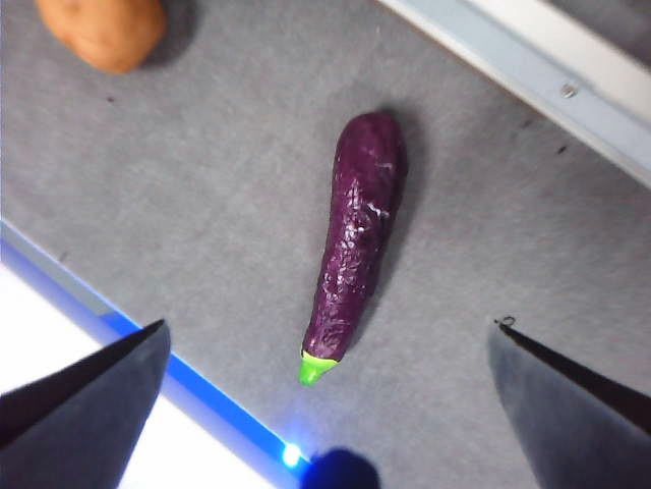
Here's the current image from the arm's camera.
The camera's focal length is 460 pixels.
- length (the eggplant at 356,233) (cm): 15.5
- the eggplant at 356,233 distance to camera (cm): 25.6
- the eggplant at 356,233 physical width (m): 0.034
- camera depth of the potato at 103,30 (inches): 9.6
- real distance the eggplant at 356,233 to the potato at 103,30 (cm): 17.4
